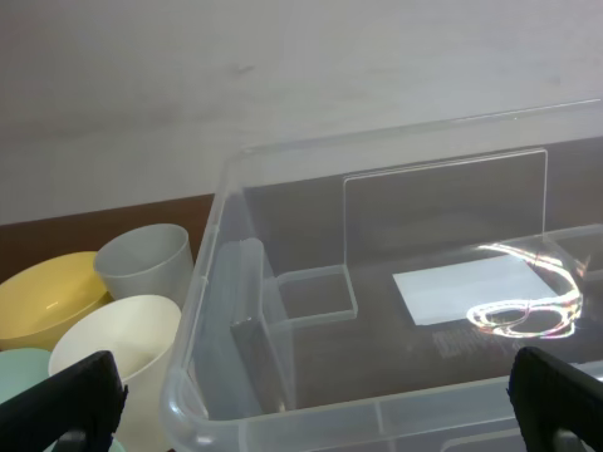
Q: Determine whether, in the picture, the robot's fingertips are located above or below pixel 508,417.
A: above
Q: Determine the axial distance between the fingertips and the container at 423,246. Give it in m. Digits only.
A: 0.28
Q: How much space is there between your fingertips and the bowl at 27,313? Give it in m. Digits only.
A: 0.40
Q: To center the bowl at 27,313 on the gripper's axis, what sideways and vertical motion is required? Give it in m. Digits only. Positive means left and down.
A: (0.28, 0.17)
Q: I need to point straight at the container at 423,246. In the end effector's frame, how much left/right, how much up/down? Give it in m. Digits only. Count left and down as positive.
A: (-0.10, 0.12)
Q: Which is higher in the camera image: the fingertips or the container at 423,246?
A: the container at 423,246
